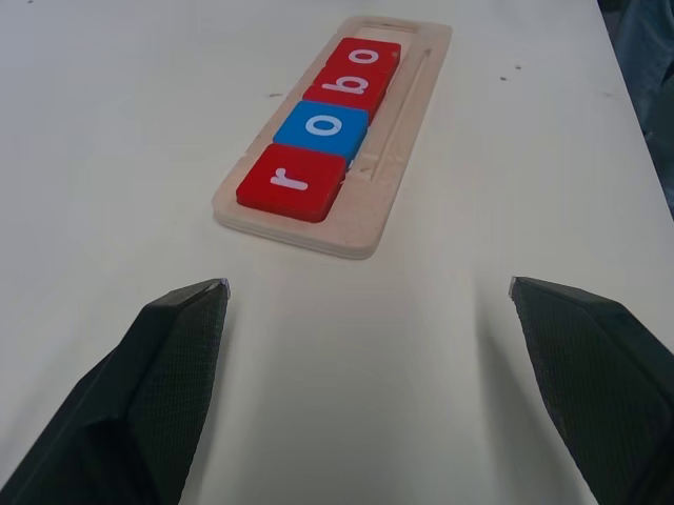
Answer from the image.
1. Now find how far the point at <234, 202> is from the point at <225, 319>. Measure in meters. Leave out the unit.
0.040
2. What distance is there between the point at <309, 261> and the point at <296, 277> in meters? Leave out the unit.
0.007
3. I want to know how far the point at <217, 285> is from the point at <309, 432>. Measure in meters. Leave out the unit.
0.041
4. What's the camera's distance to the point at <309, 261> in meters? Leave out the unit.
0.128
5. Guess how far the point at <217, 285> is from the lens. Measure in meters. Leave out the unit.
0.099
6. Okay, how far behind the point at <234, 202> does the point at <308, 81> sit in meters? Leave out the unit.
0.050
